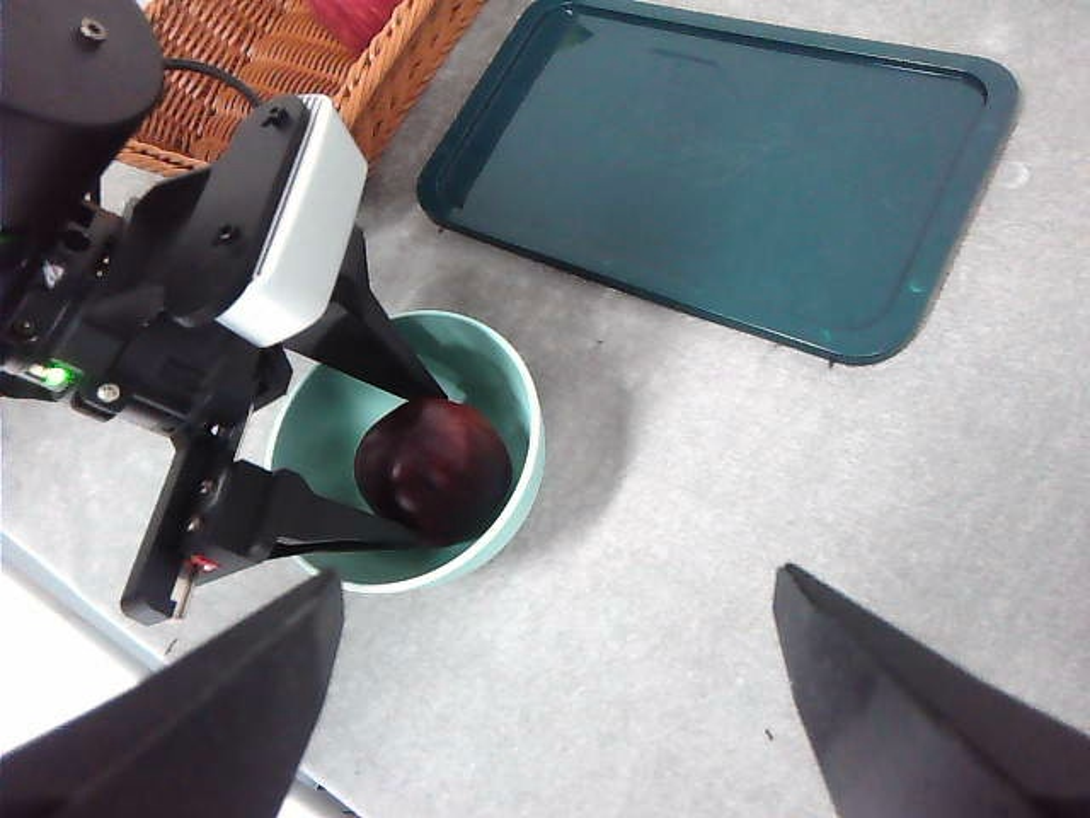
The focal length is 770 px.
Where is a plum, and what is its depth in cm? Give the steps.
Location: (433, 460)
Endpoints: (403, 523), (468, 405)
Apparent size = sqrt((468 - 403)^2 + (523 - 405)^2) = 135 px
Actual size: about 5.6 cm
Distance = focal length * actual size / apparent size = 770 * 5.6 / 135 = 31.9 cm
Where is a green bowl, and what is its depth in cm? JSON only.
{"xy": [331, 409], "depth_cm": 36.0}
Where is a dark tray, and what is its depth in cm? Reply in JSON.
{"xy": [767, 179], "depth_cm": 36.7}
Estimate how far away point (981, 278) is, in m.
0.323
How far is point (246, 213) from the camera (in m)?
0.203
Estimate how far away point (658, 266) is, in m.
0.365
